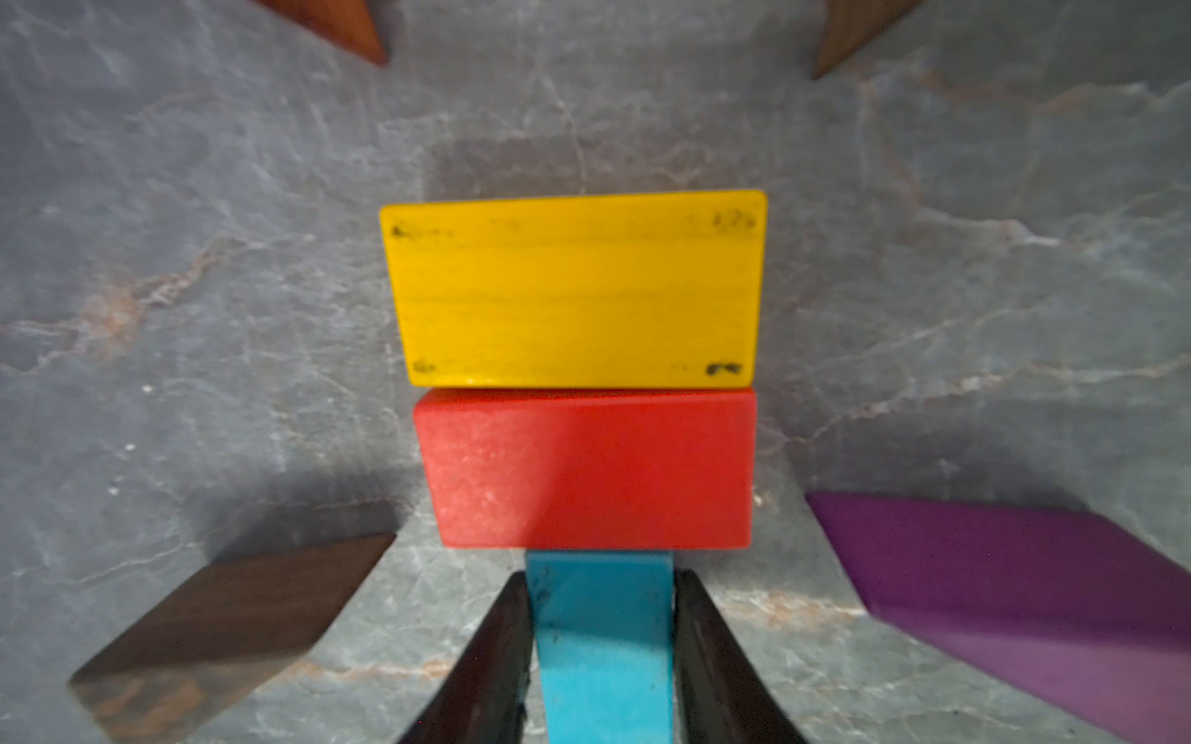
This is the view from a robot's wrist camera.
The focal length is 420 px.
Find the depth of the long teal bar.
8.7 centimeters, roughly.
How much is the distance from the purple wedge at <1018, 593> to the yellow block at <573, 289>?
It comes to 8.6 centimeters.
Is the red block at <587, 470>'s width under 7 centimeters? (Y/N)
Y
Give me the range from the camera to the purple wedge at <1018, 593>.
The depth is 6.8 centimeters.
